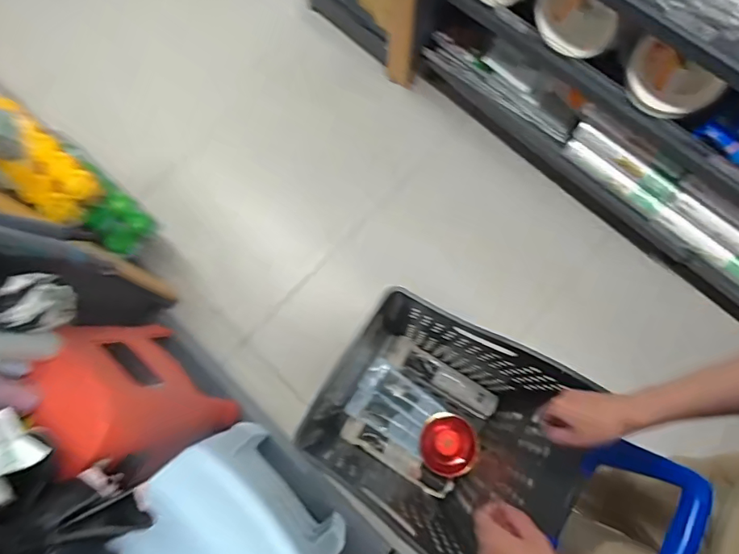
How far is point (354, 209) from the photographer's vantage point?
5.512 ft

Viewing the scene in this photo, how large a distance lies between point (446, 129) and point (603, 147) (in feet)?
1.702

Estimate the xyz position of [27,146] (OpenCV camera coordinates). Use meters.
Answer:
(-0.629, -0.240, 0.871)

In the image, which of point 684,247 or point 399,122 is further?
point 399,122

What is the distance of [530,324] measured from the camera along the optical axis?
1703 mm

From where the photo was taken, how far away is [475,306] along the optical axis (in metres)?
1.735

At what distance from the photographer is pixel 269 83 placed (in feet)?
5.438

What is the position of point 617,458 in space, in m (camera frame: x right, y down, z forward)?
(0.363, 0.265, 0.695)

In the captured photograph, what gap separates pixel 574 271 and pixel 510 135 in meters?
0.498

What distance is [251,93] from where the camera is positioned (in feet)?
5.416

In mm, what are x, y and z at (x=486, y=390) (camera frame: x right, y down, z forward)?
(317, 307, 1282)

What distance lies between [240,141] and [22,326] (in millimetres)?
1129

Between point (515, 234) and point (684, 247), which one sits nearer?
point (684, 247)

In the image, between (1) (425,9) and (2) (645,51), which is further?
(1) (425,9)

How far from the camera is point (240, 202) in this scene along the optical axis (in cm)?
161.5

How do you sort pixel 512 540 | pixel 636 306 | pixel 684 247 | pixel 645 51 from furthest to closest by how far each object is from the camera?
pixel 636 306 > pixel 684 247 > pixel 645 51 > pixel 512 540

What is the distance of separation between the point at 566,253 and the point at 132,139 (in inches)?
58.81

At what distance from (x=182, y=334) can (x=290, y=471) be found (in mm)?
490

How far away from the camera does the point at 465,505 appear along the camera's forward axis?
1.093 meters

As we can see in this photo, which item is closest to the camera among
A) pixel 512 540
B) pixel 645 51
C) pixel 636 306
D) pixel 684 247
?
pixel 512 540

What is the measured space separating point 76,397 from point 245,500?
354 mm

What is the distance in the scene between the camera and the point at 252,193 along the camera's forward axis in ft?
5.381

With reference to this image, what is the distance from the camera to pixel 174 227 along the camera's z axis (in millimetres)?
1481
